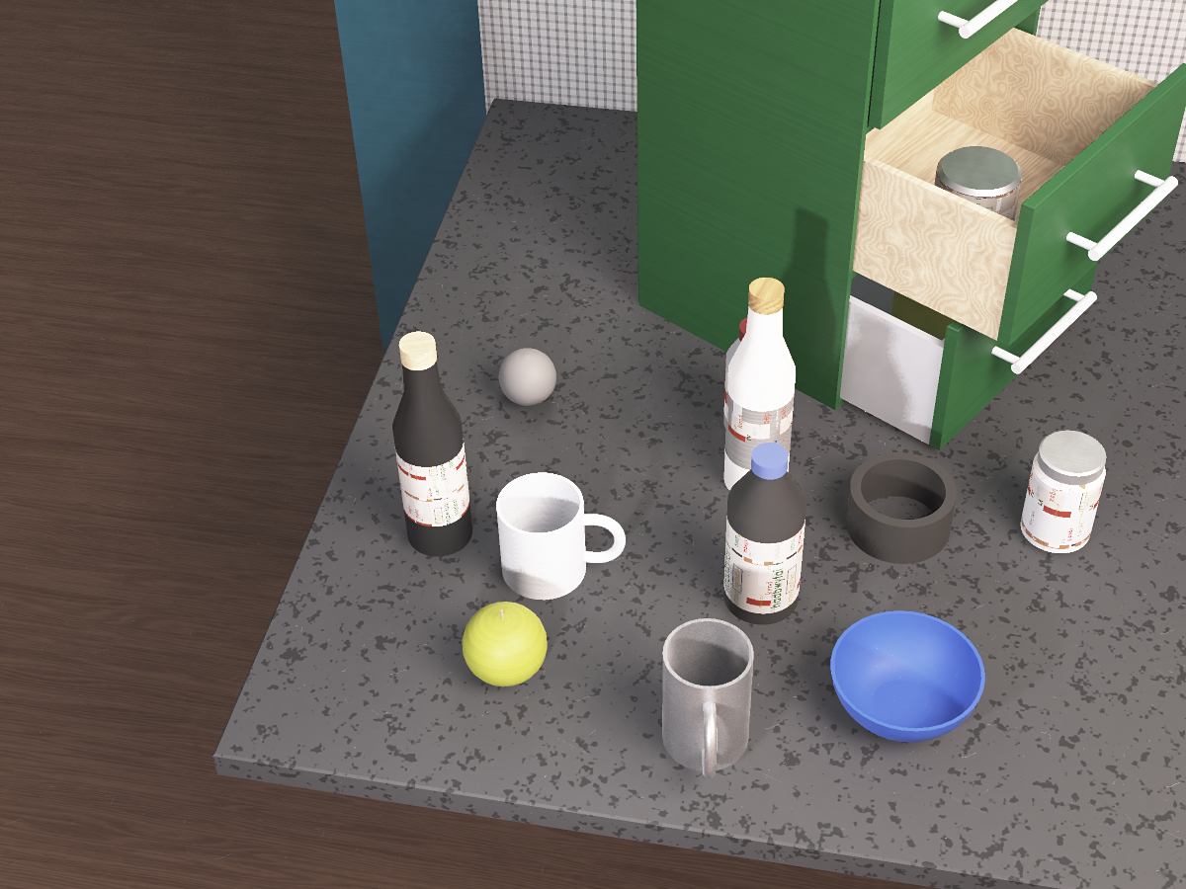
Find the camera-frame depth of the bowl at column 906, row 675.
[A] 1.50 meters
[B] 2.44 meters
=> [A] 1.50 meters
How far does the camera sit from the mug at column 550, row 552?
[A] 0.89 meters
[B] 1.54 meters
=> [B] 1.54 meters
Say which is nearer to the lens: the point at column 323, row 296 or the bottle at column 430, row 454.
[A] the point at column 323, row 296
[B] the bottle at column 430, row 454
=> [B] the bottle at column 430, row 454
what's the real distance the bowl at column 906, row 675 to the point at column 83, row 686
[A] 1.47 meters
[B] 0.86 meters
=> [A] 1.47 meters
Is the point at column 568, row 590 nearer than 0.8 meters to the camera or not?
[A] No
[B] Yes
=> [A] No
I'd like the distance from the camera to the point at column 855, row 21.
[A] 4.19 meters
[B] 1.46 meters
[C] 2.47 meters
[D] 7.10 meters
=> [B] 1.46 meters
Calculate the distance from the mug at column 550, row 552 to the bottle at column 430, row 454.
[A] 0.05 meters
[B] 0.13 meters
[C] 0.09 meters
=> [B] 0.13 meters
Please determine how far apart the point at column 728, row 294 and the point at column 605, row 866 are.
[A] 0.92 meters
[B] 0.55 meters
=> [A] 0.92 meters
